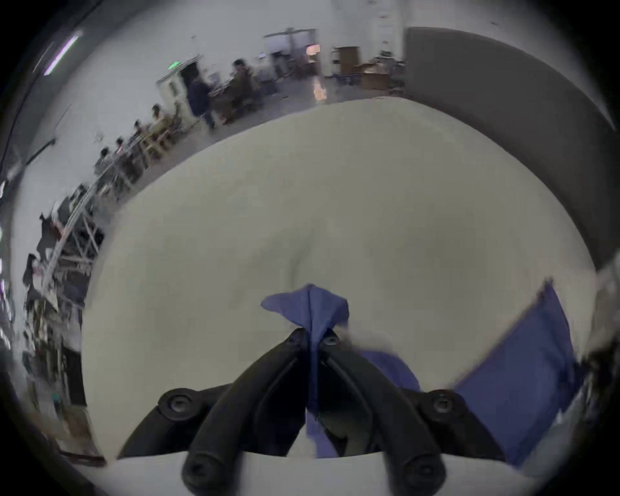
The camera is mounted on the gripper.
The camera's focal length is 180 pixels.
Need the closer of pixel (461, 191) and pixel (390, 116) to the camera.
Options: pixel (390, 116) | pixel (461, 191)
pixel (461, 191)
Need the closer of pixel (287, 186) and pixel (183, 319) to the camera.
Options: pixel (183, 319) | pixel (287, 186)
pixel (183, 319)
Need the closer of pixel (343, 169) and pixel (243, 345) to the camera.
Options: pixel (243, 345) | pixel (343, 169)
pixel (243, 345)
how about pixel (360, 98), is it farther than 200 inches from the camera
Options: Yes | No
No
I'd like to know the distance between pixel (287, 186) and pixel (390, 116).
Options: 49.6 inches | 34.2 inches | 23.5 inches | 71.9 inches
23.5 inches
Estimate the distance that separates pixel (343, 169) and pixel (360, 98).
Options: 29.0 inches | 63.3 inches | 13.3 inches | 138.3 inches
138.3 inches
